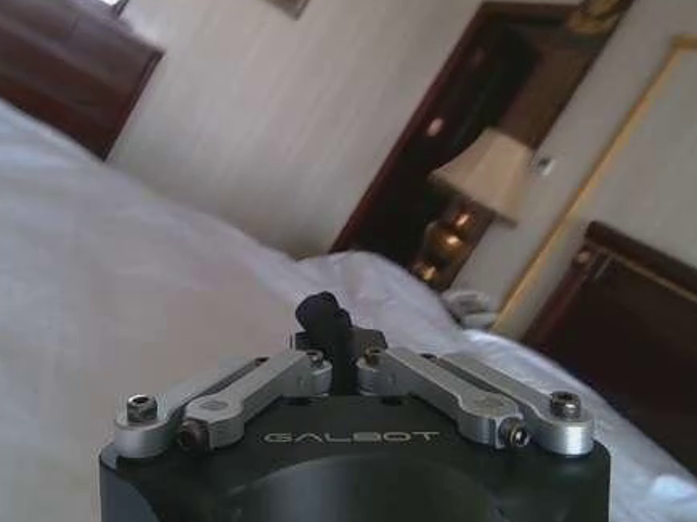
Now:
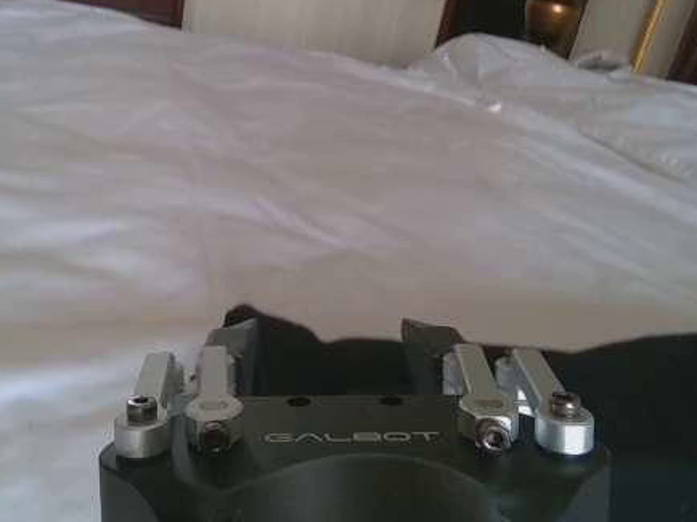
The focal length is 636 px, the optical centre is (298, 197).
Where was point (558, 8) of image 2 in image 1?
[453, 240]
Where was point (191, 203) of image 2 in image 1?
[26, 436]
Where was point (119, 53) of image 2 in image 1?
[35, 201]
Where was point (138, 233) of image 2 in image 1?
out of view
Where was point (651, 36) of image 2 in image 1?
[520, 293]
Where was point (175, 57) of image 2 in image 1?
[86, 216]
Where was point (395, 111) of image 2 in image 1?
[261, 333]
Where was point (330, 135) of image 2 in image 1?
[188, 357]
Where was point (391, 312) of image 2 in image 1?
out of view
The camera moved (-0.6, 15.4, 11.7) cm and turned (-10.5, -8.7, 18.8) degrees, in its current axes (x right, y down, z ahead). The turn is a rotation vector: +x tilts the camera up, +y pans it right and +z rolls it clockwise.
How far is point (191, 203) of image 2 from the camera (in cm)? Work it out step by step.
Match in image 1: (26, 436)
Lens distortion: small
With the camera's turn undone = (26, 436) rotated by (10.5, 8.7, -18.8) degrees = (208, 357)
Parallax in y = 357 - 203 = 154 px
Pixels from centre = 357 - 197 = 160 px
Depth = (focal length · move down - pixels from centre · move ahead) / parallax = (636 · 15.4 - 160 · 11.7) / 154 = (9794.4 - 1872) / 154 = 7922.4 / 154 = 51.4 cm
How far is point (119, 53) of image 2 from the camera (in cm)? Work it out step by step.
Match in image 1: (35, 201)
Lens distortion: small
With the camera's turn undone = (35, 201) rotated by (10.5, 8.7, -18.8) degrees = (136, 154)
Parallax in y = 154 - 53 = 101 px
Pixels from centre = 154 - 197 = -43 px
Depth = (focal length · move down - pixels from centre · move ahead) / parallax = (636 · 15.4 - (-43) · 11.7) / 101 = (9794.4 - (-503.1)) / 101 = 10297.5 / 101 = 102.0 cm
